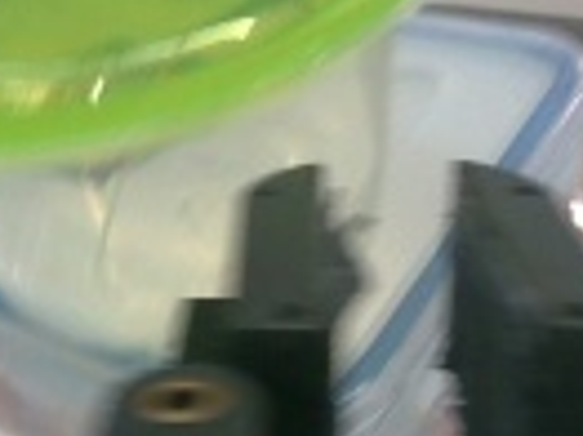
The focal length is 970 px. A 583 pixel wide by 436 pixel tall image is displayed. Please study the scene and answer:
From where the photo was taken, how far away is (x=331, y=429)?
0.271ft

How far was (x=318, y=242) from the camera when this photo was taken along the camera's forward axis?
0.094 meters

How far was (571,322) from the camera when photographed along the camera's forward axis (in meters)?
0.077

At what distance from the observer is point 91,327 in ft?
0.570

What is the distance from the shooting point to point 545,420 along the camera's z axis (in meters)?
0.079

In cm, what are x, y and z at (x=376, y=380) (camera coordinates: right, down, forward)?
(1.4, 2.7, 16.0)

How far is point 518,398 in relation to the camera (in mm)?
80

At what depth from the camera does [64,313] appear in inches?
6.92

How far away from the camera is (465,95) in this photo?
0.688 feet

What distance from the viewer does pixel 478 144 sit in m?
0.197
